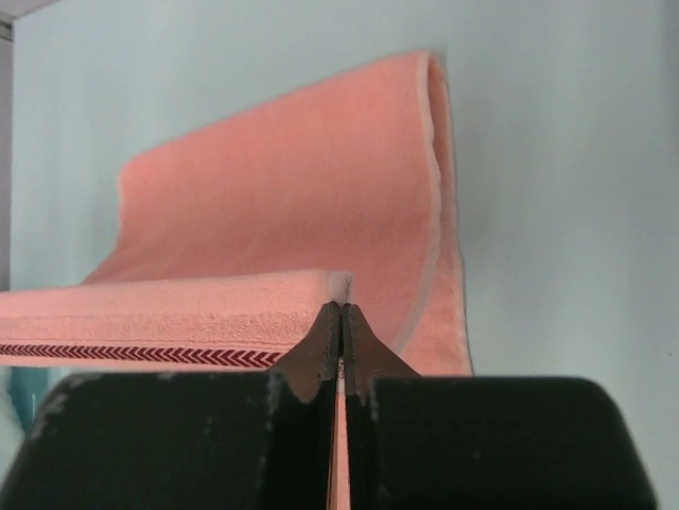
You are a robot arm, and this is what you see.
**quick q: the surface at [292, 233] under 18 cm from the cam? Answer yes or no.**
no

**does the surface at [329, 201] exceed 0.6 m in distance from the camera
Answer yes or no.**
no

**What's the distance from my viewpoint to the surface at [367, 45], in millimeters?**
341 mm

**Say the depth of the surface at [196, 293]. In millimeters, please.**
222 mm

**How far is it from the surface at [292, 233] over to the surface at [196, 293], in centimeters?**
15.8 cm

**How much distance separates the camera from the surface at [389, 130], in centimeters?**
32.3 cm

